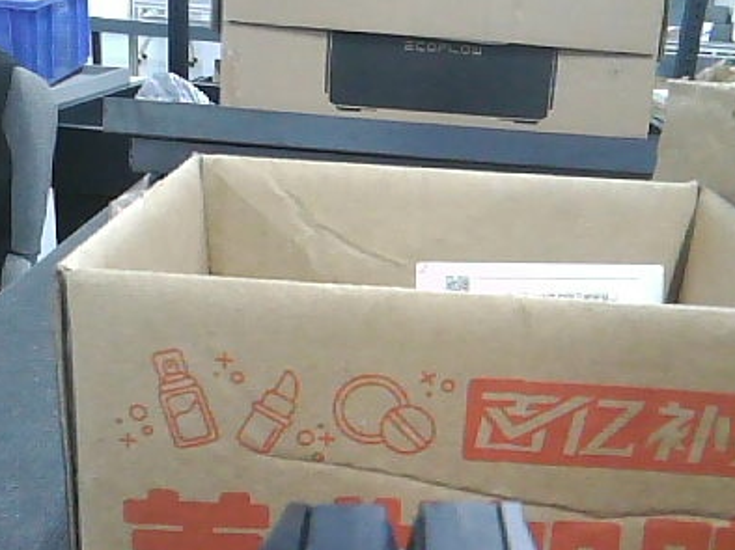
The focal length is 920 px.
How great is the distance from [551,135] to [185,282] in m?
0.752

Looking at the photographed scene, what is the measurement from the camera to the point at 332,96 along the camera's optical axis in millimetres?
919

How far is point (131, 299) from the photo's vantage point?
0.220 meters

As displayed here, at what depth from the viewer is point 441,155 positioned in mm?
915

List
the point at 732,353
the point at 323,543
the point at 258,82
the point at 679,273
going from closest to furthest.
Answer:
the point at 323,543 < the point at 732,353 < the point at 679,273 < the point at 258,82

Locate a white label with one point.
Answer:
(541,282)

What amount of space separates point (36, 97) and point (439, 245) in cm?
91.9

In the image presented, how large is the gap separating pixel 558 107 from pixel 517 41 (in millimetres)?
78

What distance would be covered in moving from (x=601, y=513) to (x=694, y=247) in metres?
0.165

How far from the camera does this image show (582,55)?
917 millimetres

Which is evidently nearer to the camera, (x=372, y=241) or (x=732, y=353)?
(x=732, y=353)

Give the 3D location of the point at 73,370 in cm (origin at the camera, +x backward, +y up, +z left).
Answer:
(-22.5, -2.3, 7.1)

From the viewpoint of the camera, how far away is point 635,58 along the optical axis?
91.7 centimetres

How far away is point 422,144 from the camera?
2.989 ft

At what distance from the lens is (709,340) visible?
0.215 meters

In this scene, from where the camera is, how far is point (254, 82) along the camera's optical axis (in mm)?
920

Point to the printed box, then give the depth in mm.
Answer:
[463, 457], 227 mm

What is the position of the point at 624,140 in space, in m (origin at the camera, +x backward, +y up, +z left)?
(-0.923, 0.135, -0.257)

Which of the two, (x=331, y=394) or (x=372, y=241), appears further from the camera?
(x=372, y=241)
